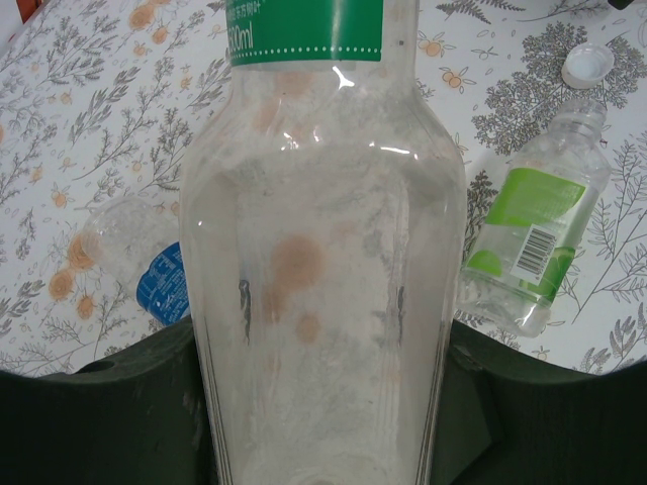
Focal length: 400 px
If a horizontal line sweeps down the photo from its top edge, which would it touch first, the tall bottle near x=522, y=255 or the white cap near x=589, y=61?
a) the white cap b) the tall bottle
a)
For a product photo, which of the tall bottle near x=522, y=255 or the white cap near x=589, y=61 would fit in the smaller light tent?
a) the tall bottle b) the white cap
b)
